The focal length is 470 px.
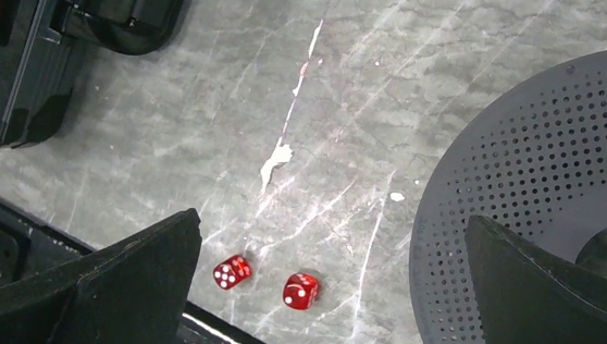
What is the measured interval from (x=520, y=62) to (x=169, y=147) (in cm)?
23.9

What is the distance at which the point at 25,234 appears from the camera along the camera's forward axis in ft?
1.322

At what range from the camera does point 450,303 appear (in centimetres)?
21.7

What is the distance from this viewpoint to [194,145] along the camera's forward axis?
1.104 ft

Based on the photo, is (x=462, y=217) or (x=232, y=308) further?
(x=232, y=308)

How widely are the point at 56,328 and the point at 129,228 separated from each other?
297 millimetres

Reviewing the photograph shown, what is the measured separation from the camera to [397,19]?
0.903 feet

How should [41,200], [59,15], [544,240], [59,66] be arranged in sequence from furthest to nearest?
[41,200] > [59,66] > [59,15] > [544,240]

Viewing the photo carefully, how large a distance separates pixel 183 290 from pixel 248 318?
8.23 inches

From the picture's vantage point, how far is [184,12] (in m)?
0.327

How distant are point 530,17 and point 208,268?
0.264 m

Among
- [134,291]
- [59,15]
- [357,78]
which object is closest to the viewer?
[134,291]

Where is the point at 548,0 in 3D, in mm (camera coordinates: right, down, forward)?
(134, -94, 244)

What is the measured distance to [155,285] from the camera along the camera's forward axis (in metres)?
0.120

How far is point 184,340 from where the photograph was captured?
0.358m

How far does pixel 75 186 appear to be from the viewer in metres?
0.380

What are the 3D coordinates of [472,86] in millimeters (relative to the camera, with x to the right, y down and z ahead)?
(98, -49, 264)

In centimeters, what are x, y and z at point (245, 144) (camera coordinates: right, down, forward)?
(-3.8, -1.9, 32.2)

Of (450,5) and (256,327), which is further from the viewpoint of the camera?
(256,327)

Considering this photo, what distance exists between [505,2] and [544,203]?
0.400ft

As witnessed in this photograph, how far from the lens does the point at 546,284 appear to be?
85 mm

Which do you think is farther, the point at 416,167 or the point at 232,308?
the point at 232,308

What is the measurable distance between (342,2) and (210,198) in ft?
0.520
